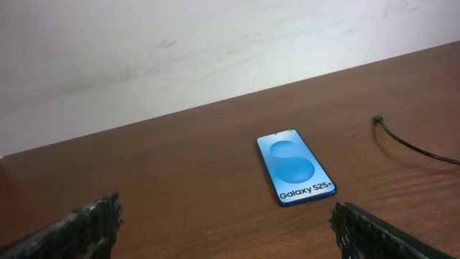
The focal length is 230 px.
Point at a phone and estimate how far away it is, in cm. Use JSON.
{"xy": [304, 184], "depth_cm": 31.3}
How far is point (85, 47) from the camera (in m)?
0.52
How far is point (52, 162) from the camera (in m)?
0.54
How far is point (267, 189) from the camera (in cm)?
32.9
